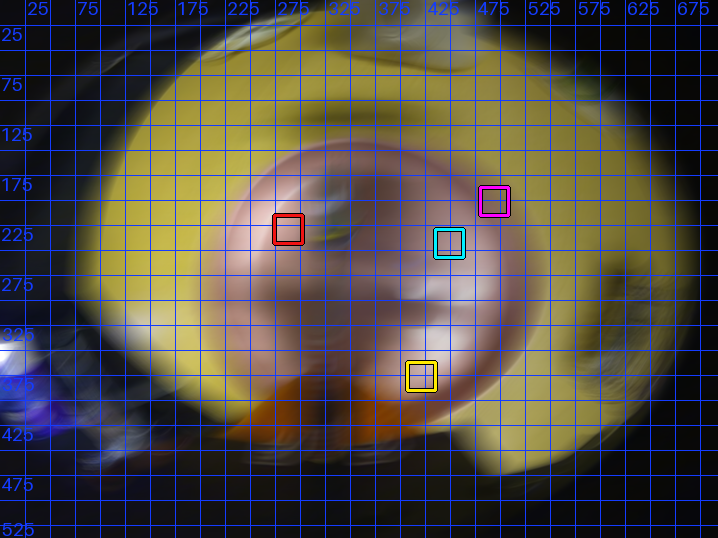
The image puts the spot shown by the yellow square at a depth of 5.8 inches.
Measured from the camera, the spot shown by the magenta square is 5.1 inches away.
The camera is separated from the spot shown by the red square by 6.3 inches.
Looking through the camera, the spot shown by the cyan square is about 5.8 inches away.
